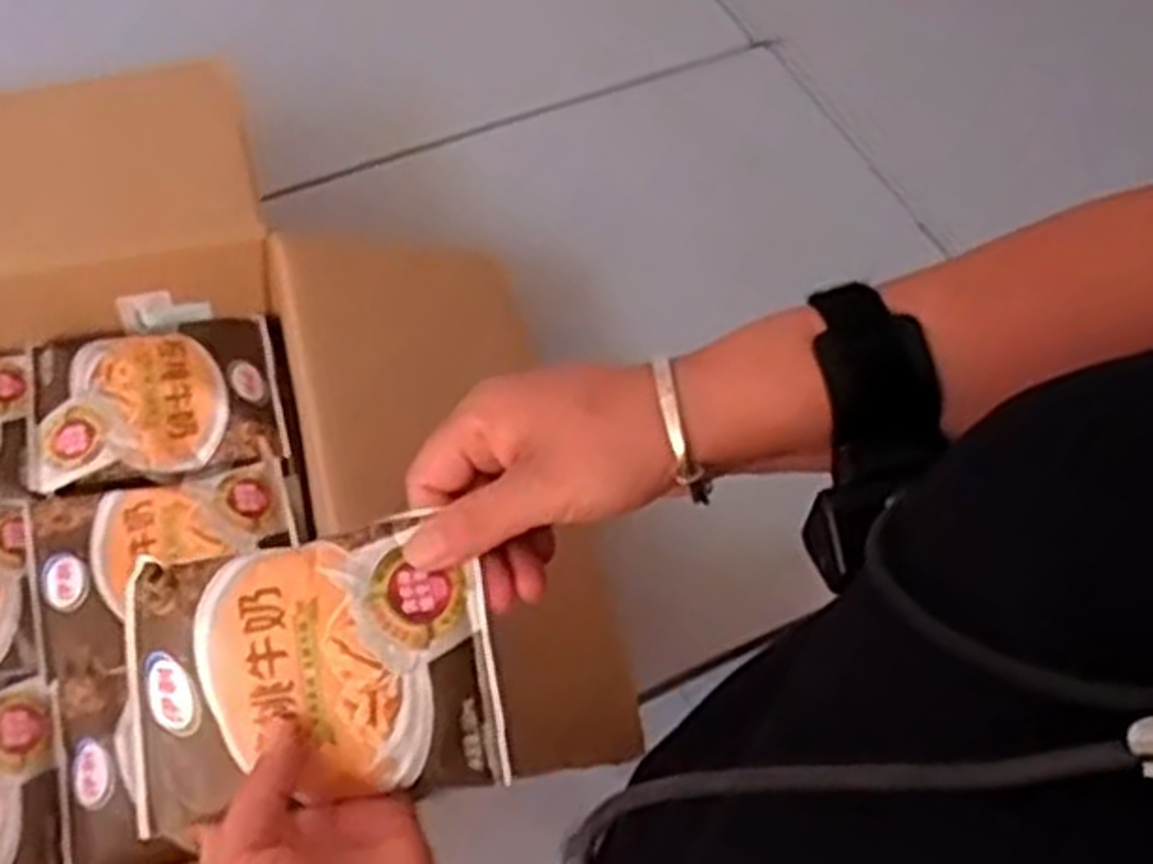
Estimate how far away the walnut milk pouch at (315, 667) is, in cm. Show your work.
Endpoints: (129, 714), (493, 643)
Real span ≈ 13.4 cm
Apparent span = √((493 - 129)² + (714 - 643)²) = 371 px
Focal length ≈ 1200 px
Distance = focal length · real span / apparent span = 1200 · 13.4 / 371 = 43.3 cm
